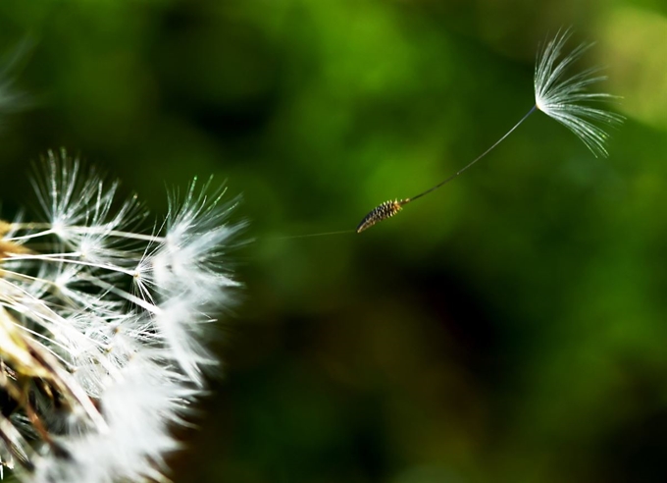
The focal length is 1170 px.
- camera-to-striped seed body at (381,213) distance: 7 centimeters
- depth of the flying dandelion seed at (548,102): 7 centimeters
- the flying dandelion seed at (548,102) max extent: 2 centimeters
